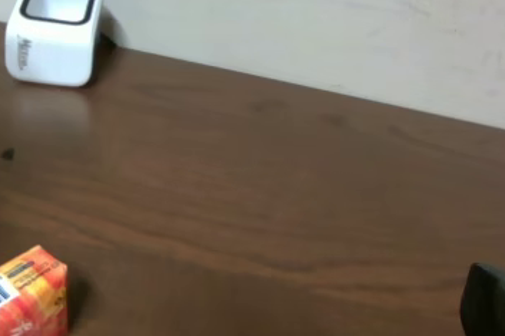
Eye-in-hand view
Lateral alignment with the orange box near 29,279: which direction should the gripper move?
Answer:
Left
Does a 9.2 inches forward stroke of the gripper carry the fingertips past the orange box near 29,279?
Answer:
Yes
